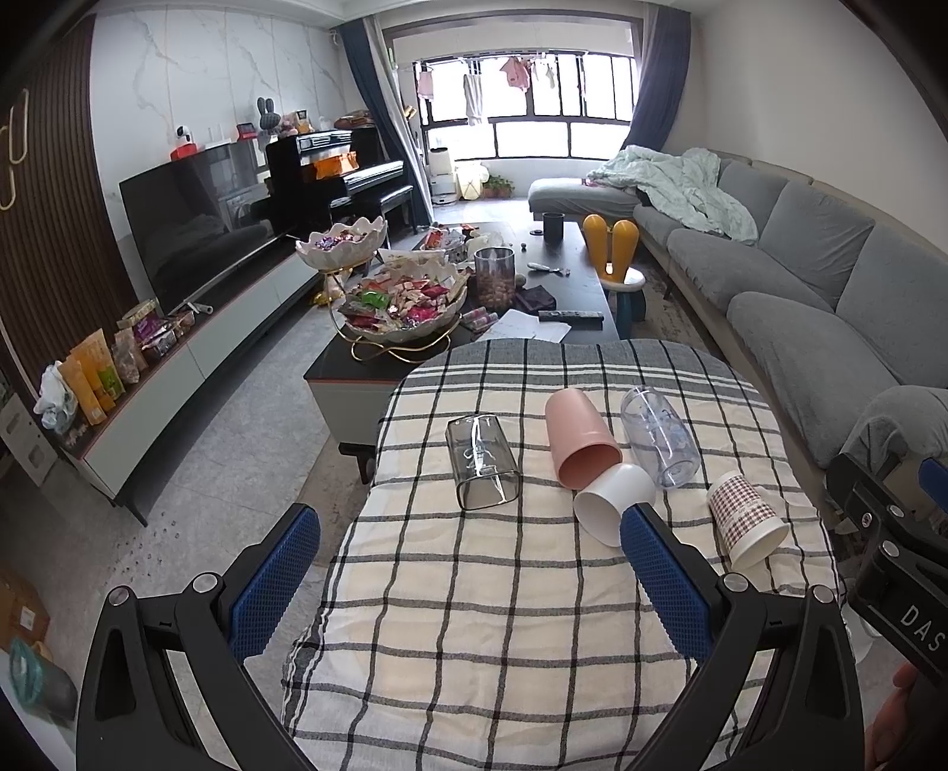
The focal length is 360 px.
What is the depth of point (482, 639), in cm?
27.7
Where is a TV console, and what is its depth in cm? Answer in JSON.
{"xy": [258, 293], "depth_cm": 154.3}
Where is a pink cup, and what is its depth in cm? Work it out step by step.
Pixel: (570, 424)
Edge pixels: (550, 451), (602, 420)
Span in the image = sqrt((602 - 550)^2 + (451 - 420)^2) = 61 px
Physical span: about 6.6 cm
Distance = focal length * physical span / span in the image = 360 * 6.6 / 61 = 39.0 cm
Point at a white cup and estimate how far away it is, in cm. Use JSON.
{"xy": [623, 486], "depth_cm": 31.5}
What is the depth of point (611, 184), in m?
2.194
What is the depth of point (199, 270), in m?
1.398
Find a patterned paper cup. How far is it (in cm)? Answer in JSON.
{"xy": [752, 528], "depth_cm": 25.5}
